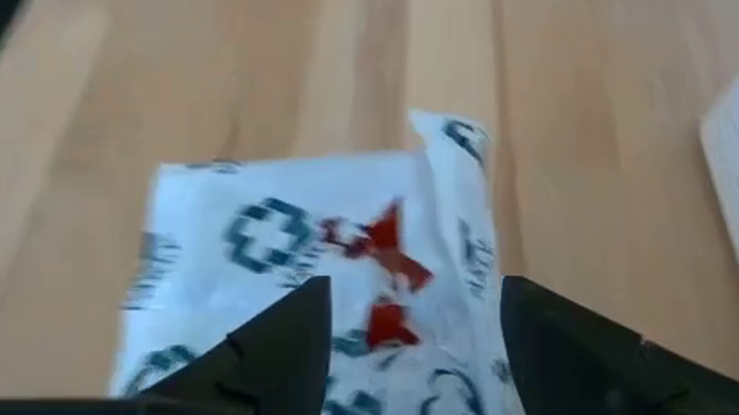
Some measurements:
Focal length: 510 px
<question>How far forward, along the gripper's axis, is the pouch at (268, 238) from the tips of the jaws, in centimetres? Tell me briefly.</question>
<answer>Roughly 3.5 centimetres.</answer>
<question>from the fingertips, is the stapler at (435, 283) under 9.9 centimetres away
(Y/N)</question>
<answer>I don't see the stapler anywhere in the frame.</answer>
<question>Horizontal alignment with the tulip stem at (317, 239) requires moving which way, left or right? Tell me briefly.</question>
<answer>I can't see the tulip stem here.</answer>
